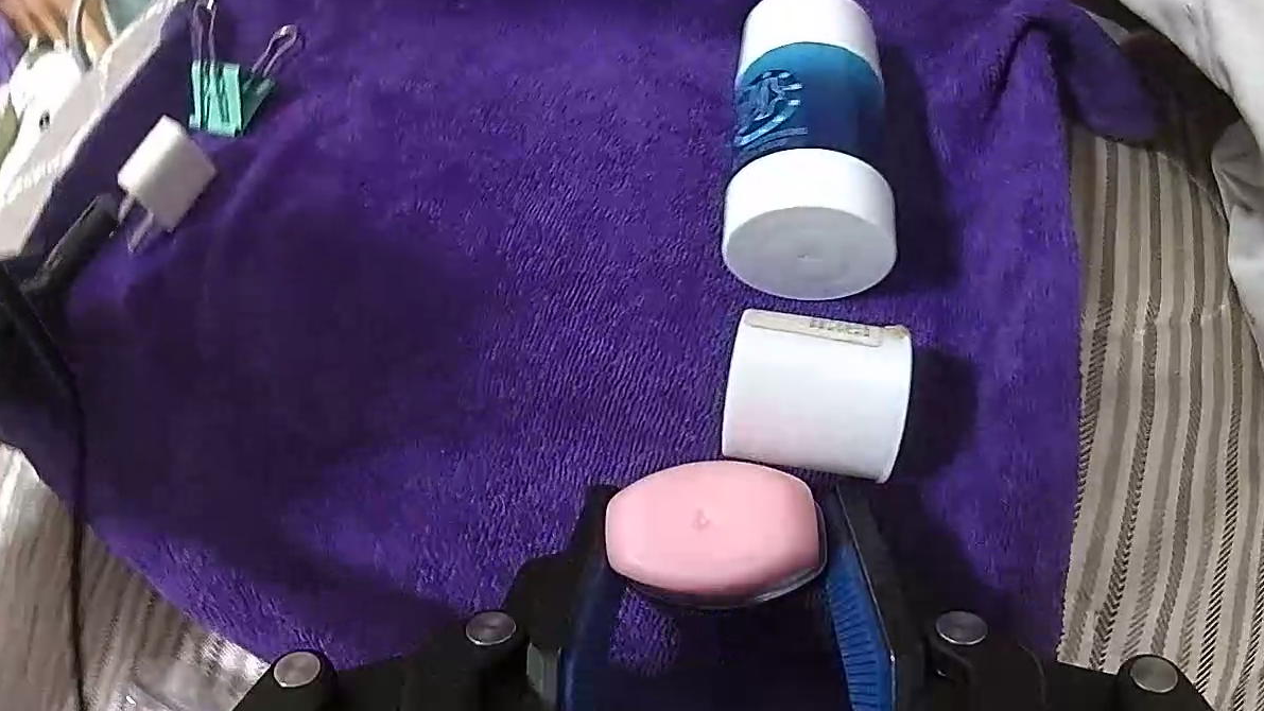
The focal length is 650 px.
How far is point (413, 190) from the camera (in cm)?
16.8
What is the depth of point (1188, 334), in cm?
14.7
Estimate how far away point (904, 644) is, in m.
0.073
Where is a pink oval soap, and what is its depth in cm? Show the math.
Location: (708, 535)
Edges: (604, 534), (825, 534)
Apparent span = 825 − 604 = 221 px
Real span ≈ 3.4 cm
Depth = focal length × real span ÷ apparent span = 650 × 3.4 ÷ 221 = 10.0 cm
